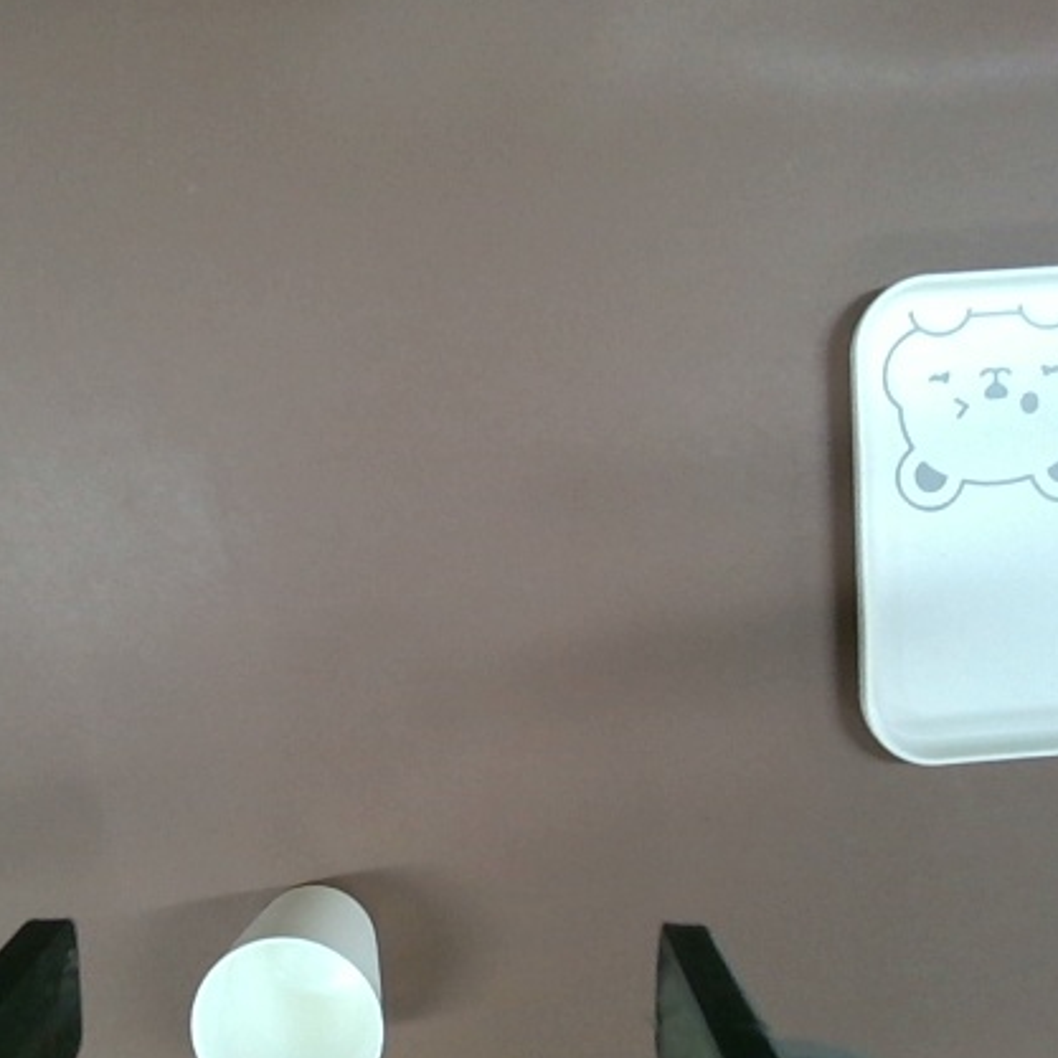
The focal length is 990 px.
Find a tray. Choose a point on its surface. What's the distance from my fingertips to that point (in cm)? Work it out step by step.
Where the fingertips would meet: pixel (367, 976), depth ~ 16.4 cm
Tray: pixel (1044, 409), depth ~ 44.5 cm
Ahead = object depth - fingertip depth = 44.5 - 16.4 = 28.1 cm
Right of the fingertips ~ 29.1 cm
Down from the fingertips ~ -15.1 cm
Distance = sqrt(ahead**2 + right**2 + down**2) = sqrt(28.1**2 + 29.1**2 + (-15.1)**2) = 43.2 cm
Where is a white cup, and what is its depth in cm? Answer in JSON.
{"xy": [287, 1005], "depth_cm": 46.1}
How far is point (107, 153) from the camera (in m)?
0.434
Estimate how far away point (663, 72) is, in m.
0.432
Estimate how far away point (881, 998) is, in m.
0.475
